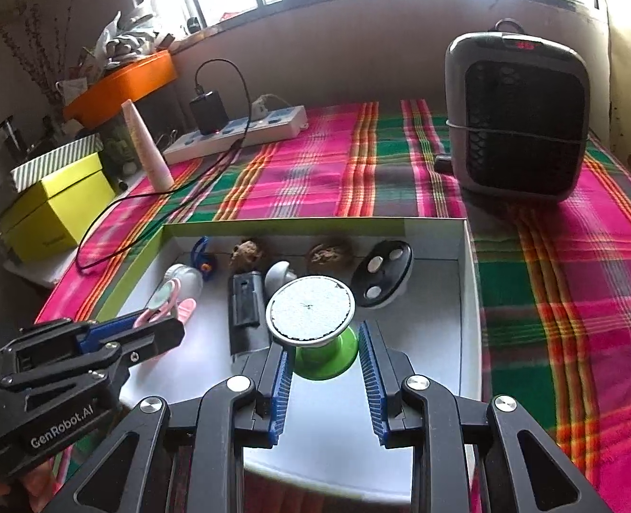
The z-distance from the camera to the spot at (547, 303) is 0.136 meters.
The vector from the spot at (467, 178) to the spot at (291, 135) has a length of 0.260 meters.
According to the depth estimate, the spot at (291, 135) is 0.382 meters from the camera.
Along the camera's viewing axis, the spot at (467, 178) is 0.203 meters out.
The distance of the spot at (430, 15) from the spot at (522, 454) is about 0.561 meters.
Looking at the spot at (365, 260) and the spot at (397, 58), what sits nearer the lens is the spot at (365, 260).
